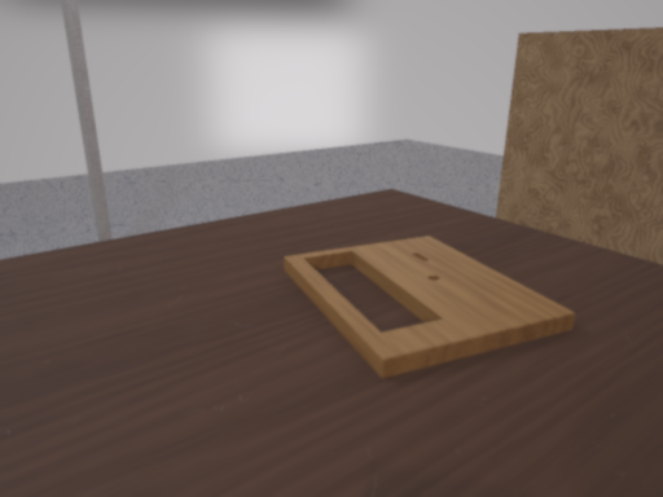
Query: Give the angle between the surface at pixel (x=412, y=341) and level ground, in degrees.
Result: 0 degrees
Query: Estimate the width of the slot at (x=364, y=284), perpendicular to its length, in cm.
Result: 3.3 cm
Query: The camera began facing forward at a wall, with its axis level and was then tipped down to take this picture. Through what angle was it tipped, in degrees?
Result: 20 degrees
